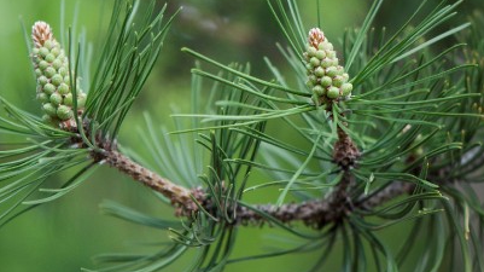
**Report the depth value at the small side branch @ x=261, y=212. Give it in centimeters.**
35.7

